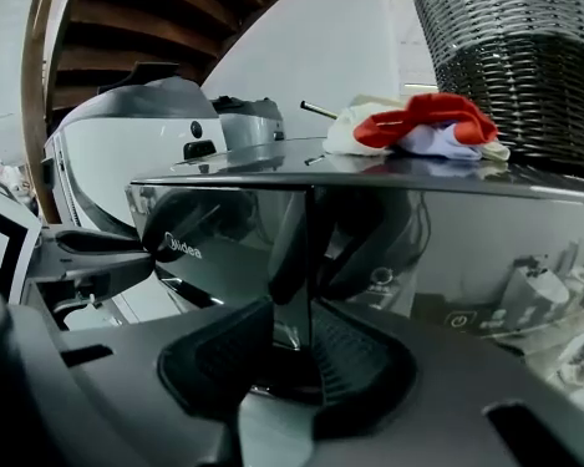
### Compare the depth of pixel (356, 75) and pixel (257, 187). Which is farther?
Farther: pixel (356, 75)

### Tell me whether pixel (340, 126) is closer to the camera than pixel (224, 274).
No.

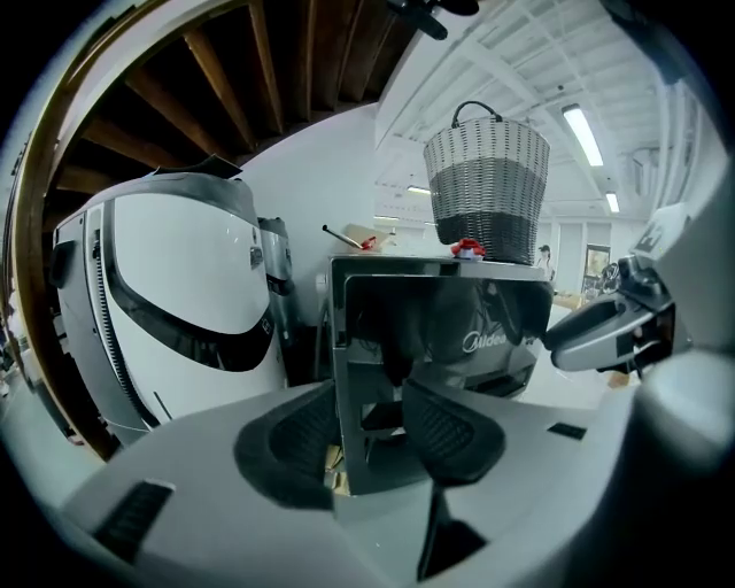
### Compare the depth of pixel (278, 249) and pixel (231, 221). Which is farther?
Farther: pixel (278, 249)

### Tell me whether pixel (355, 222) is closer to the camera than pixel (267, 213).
No.

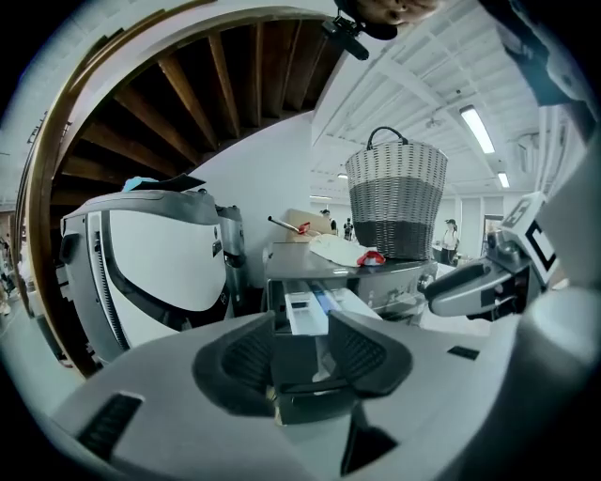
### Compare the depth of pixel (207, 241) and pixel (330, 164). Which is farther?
Farther: pixel (330, 164)

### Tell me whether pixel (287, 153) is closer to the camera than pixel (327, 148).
Yes.

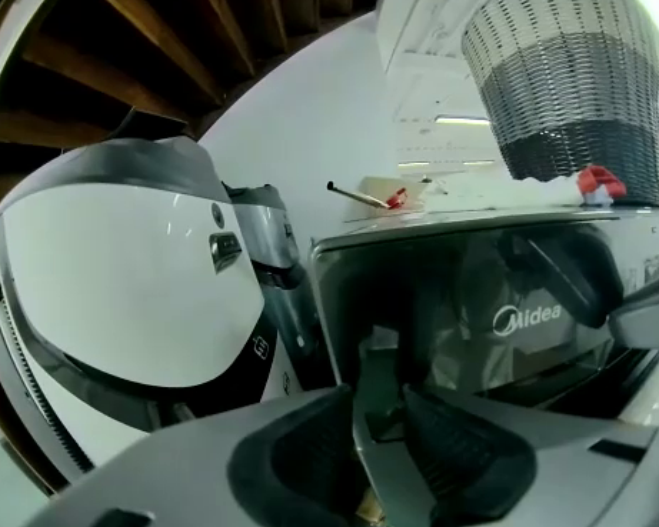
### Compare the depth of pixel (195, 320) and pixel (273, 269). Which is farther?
Farther: pixel (273, 269)

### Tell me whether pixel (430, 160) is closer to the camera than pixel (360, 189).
No.

